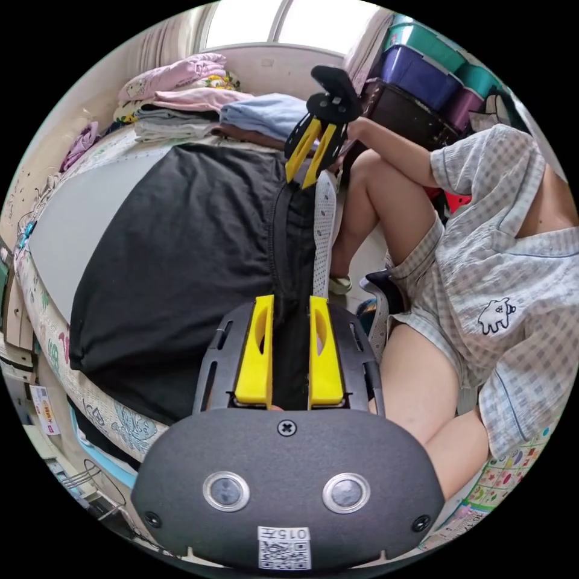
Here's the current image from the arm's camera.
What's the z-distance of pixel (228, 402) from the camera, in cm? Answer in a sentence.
In this image, the depth of pixel (228, 402) is roughly 5.6 centimetres.

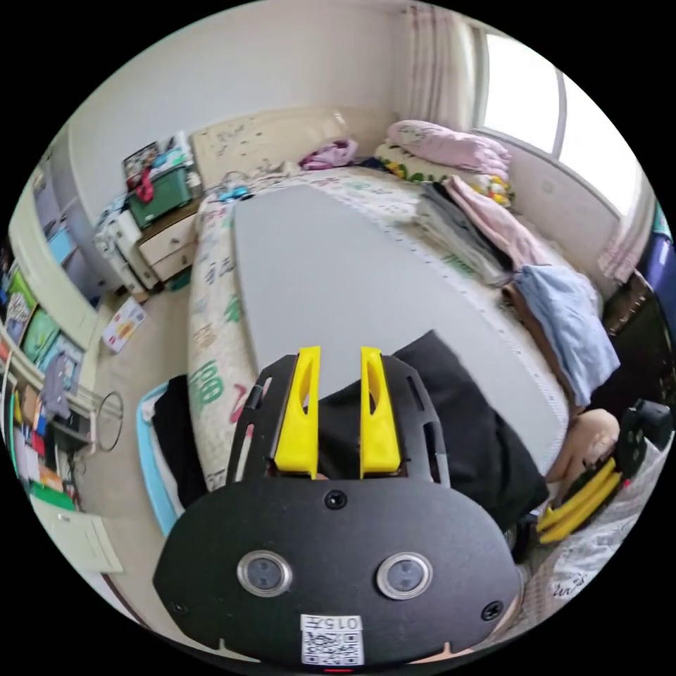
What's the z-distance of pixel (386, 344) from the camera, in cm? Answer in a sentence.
In this image, the depth of pixel (386, 344) is roughly 34.1 centimetres.

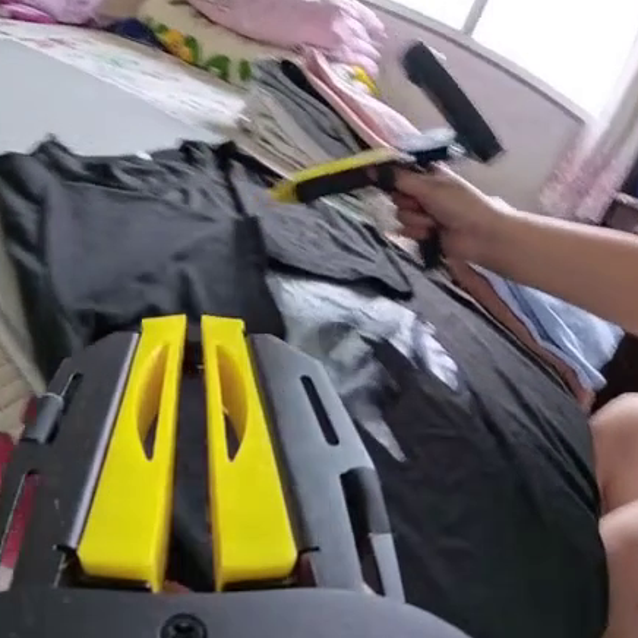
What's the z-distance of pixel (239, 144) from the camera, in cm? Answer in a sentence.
In this image, the depth of pixel (239, 144) is roughly 68.5 centimetres.

